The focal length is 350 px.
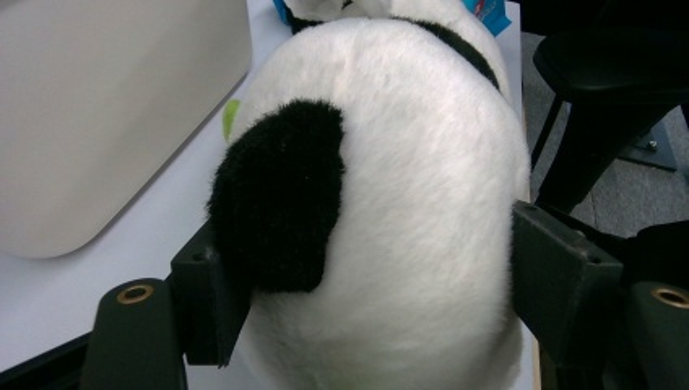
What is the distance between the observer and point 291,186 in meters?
0.076

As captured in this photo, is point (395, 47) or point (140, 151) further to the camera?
point (140, 151)

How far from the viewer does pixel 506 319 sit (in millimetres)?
84

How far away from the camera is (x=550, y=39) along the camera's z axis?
0.361 m

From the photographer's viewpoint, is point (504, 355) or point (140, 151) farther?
point (140, 151)

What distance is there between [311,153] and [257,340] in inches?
2.04

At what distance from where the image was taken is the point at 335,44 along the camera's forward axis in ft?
0.288

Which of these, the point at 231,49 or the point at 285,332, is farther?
the point at 231,49

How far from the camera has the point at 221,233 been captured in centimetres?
7.8

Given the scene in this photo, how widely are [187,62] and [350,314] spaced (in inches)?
9.18

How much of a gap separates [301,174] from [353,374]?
0.049 meters

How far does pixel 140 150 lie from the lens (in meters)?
0.238

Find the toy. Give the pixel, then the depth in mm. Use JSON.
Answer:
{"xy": [405, 203], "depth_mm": 77}

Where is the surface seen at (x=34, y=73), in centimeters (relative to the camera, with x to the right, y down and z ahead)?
(-13.8, -5.4, 15.6)

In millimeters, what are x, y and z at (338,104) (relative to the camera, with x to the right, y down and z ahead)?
(-1, -21, 82)

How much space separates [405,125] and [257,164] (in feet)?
0.111

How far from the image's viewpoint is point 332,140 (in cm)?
7.7

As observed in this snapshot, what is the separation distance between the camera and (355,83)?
0.271 ft
